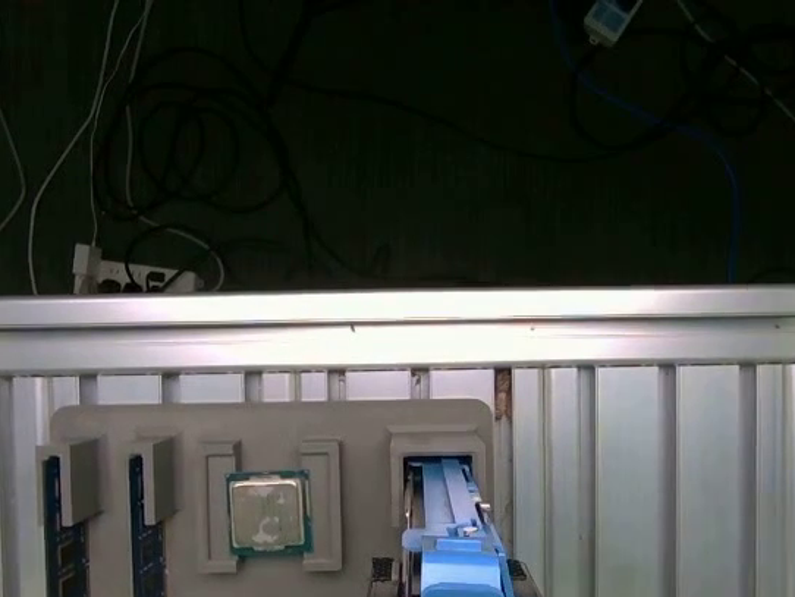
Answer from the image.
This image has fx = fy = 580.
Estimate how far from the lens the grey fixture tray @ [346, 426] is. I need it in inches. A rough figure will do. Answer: The grey fixture tray @ [346, 426] sits about 11 in away.
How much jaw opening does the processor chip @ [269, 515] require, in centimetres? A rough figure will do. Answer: That'd be about 4 cm.
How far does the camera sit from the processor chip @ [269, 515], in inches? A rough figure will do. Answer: Roughly 10 in.
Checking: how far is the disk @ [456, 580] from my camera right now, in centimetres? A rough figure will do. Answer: The disk @ [456, 580] sits about 13 cm away.
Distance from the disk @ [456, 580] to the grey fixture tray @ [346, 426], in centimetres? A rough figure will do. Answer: Looks like 15 cm.
